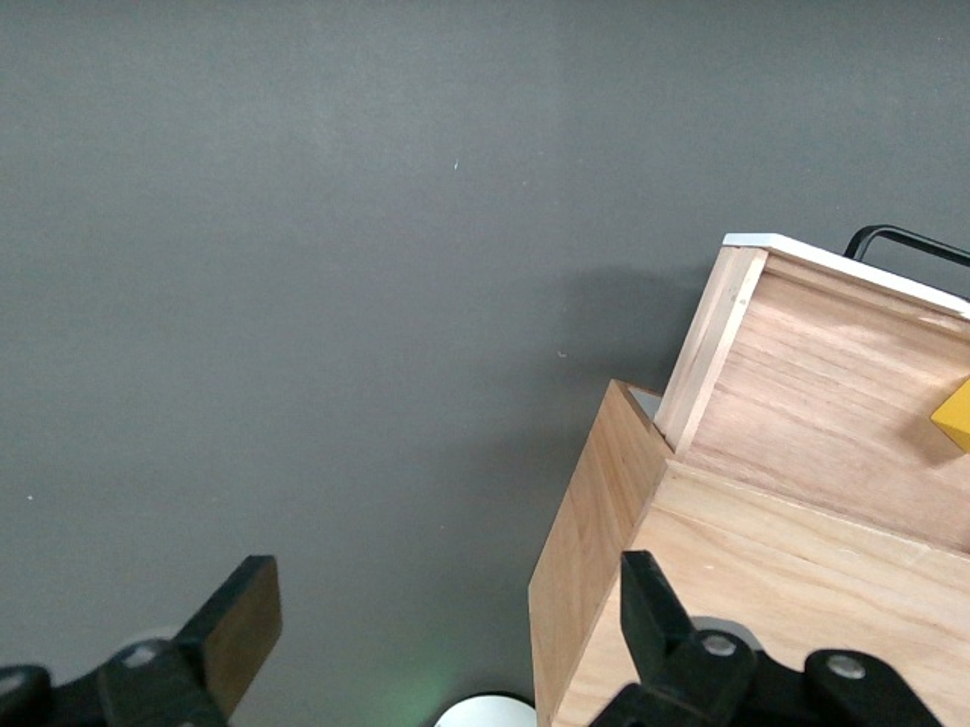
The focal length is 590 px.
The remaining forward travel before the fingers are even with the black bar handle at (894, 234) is 26 centimeters.
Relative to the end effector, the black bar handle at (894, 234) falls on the right.
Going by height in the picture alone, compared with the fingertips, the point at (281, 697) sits lower.
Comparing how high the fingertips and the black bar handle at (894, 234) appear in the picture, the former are lower.
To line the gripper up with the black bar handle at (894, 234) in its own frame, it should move 29 centimeters right and 14 centimeters up.
